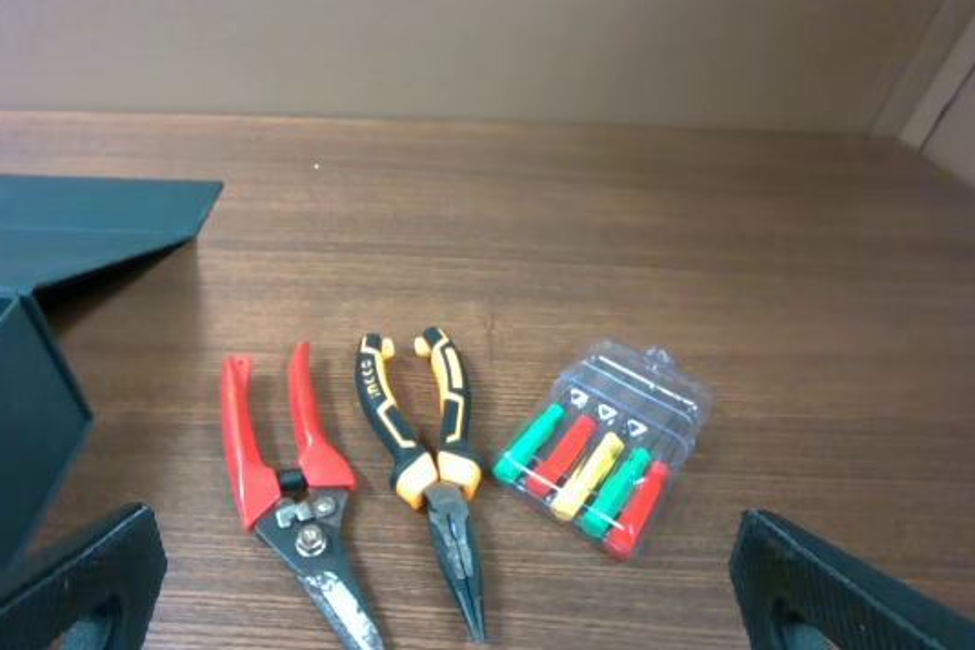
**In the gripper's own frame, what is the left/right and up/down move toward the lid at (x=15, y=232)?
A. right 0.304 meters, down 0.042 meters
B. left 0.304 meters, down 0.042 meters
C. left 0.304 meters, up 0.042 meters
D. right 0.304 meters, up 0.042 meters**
B

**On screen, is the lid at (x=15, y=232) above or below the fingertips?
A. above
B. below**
A

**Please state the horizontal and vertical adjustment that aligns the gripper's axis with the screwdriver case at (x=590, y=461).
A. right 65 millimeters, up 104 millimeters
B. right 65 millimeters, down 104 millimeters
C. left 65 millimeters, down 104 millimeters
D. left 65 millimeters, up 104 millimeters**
B

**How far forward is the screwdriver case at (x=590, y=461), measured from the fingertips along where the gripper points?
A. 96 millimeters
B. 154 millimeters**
B

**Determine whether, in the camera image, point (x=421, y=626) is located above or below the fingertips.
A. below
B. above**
A

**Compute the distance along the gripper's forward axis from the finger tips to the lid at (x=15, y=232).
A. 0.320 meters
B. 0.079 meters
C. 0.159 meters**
A

